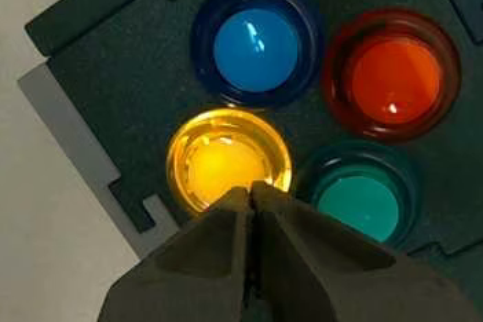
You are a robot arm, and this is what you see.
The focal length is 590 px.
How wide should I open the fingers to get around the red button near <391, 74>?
3.3cm.

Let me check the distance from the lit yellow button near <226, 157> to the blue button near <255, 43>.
3.0cm.

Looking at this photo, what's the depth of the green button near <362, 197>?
14.4cm.

